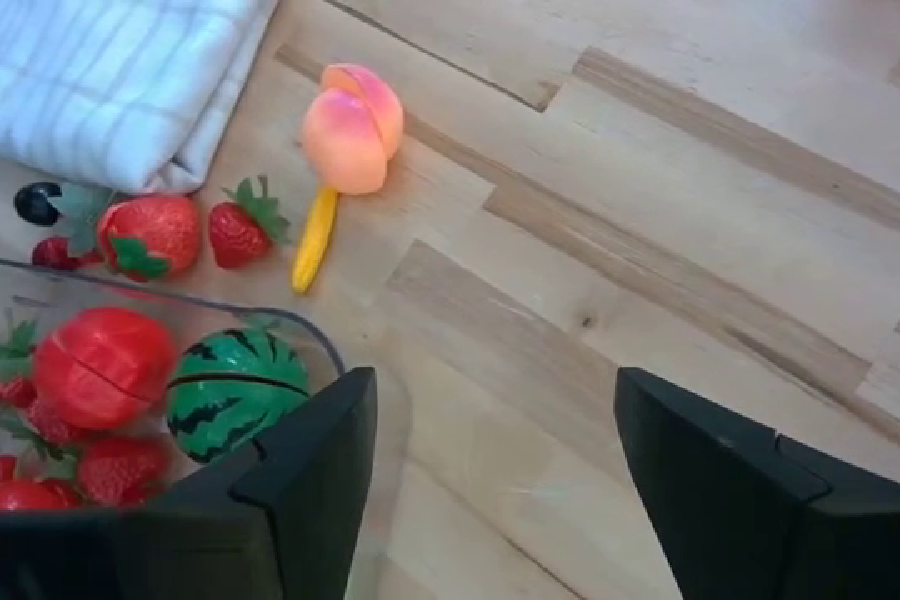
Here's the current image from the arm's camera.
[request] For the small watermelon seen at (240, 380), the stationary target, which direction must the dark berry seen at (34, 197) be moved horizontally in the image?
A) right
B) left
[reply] A
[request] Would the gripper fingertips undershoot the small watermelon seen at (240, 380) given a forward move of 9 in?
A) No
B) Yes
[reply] A
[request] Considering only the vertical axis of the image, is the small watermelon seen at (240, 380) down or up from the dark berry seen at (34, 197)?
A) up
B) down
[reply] B
